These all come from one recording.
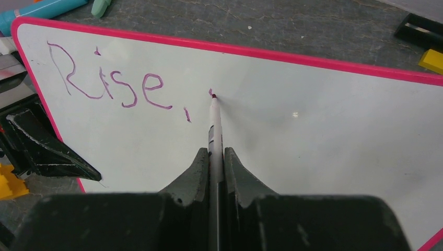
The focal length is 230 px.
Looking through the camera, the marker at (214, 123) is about 15.9 cm away.
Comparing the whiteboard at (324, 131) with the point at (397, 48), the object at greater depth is the point at (397, 48).
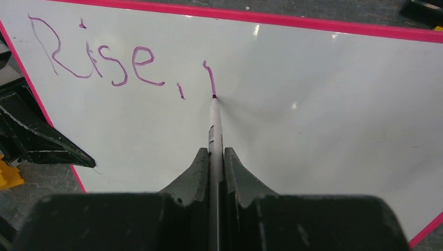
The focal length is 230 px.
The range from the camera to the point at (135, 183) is 29.3 cm.
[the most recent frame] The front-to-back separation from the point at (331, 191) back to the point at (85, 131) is 5.2 cm.
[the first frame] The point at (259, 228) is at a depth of 3.1 cm.
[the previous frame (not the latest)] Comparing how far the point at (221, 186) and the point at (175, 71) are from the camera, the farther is the point at (175, 71).
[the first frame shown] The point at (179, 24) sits 44.9 cm from the camera.
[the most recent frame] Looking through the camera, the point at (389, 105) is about 15.2 cm away.
